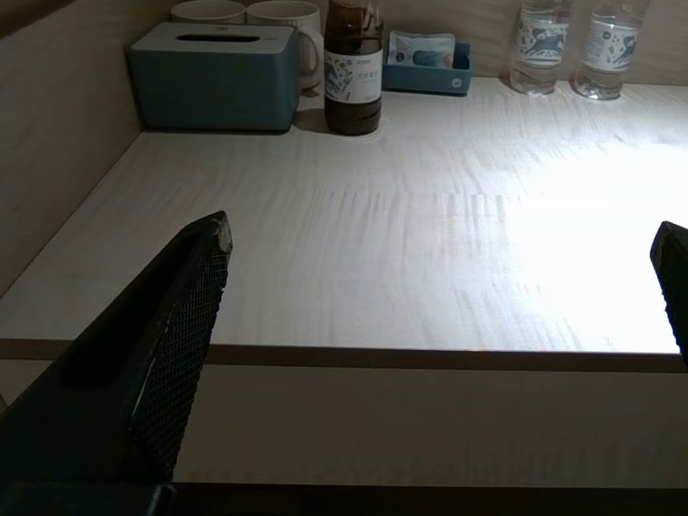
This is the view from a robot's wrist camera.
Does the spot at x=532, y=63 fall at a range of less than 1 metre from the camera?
Yep
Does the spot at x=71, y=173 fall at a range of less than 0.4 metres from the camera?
Nope
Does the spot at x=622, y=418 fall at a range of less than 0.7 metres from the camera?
Yep
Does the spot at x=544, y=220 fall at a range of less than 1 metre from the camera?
Yep
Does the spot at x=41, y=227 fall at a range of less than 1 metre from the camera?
Yep
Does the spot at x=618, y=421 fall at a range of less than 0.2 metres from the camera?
Nope
